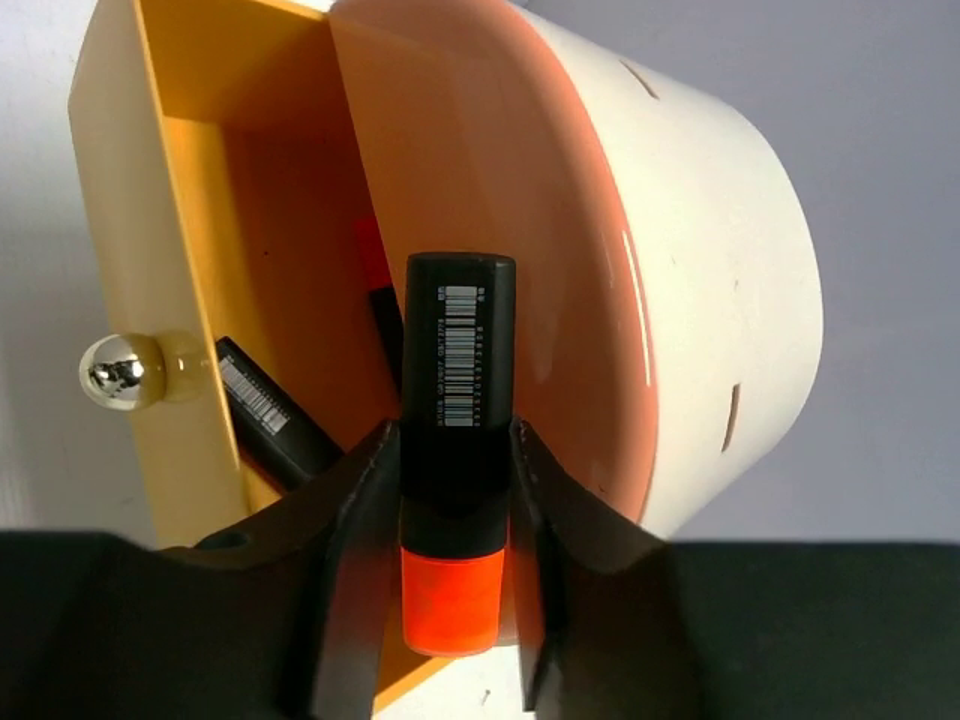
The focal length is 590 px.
(1) What is the current distance between the fingertips and the orange cap at (452, 596)?
Solution: 3.9 cm
(2) Sideways, where's the orange-capped highlighter at (461, 293) compared to the fingertips?
Solution: right by 0.2 cm
(3) Quick check: fingertips to the orange-capped highlighter at (461, 293), along the approach axis, how far?
Solution: 1.2 cm
